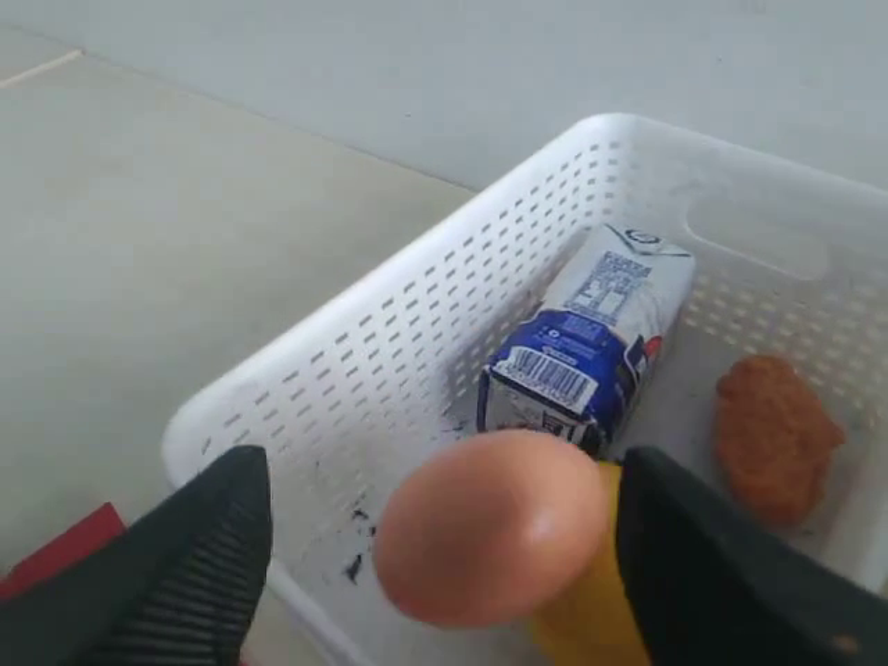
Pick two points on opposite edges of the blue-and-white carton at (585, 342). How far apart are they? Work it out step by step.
Real size ≈ 4.4 cm
Edges: (534, 315), (646, 374)
Size in pixels = √((646 − 534)² + (374 − 315)²) = 127 px
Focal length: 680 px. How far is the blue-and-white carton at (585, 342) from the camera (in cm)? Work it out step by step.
Depth = focal length × real size ÷ size in pixels = 680 × 4.4 ÷ 127 = 23.6 cm
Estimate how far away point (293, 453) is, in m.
0.21
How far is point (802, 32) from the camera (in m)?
0.25
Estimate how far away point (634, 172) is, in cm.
27.6
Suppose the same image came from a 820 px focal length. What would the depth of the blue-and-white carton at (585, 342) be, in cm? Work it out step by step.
Depth = focal length × real size ÷ size in pixels = 820 × 4.4 ÷ 127 = 28.4 cm
